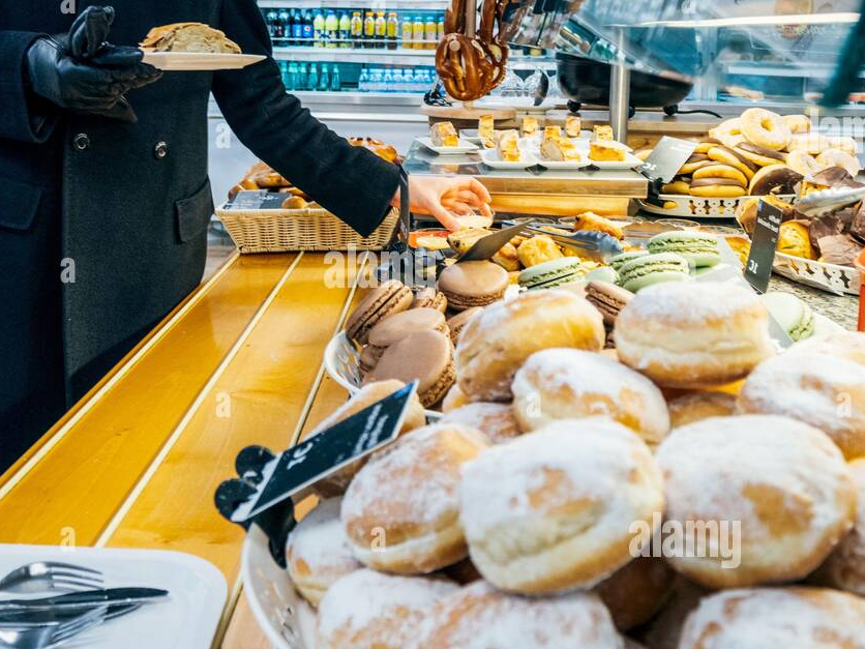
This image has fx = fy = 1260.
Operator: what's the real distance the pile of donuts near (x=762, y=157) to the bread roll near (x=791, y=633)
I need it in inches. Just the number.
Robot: 56.7
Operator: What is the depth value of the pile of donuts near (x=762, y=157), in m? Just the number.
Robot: 1.829
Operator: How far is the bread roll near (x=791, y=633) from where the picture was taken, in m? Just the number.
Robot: 0.492
